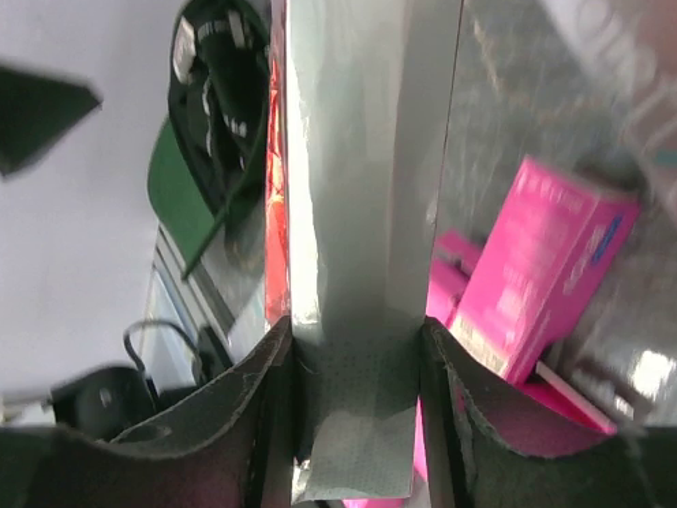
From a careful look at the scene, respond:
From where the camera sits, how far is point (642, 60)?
0.16m

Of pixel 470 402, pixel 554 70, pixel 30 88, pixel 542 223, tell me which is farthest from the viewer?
pixel 30 88

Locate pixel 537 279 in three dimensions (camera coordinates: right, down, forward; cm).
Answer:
(7.8, 1.0, 20.4)

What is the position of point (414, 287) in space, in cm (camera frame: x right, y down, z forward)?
(1.8, 0.8, 12.4)

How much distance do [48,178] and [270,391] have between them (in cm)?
64.4

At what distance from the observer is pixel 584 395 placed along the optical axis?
0.22 meters

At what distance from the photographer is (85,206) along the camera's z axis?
2.231 feet

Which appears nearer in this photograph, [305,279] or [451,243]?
[305,279]

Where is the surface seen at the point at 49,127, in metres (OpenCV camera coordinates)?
(-0.139, -0.061, 0.264)

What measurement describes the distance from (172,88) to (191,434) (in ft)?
1.67

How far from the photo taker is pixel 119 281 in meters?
0.76

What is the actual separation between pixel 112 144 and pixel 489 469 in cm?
67.8

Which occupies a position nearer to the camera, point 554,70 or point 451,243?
point 554,70

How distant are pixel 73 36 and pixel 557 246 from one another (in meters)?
0.57

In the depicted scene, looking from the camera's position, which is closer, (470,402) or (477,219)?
(470,402)

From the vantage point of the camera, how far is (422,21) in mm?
104

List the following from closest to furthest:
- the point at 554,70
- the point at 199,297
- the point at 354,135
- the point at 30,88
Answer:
the point at 354,135
the point at 554,70
the point at 30,88
the point at 199,297

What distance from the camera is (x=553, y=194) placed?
199mm

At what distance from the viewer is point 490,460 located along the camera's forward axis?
0.06 meters

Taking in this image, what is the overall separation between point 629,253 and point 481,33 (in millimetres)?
136

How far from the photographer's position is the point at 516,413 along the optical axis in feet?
0.26

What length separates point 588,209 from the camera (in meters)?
0.19

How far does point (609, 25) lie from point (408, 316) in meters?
0.13
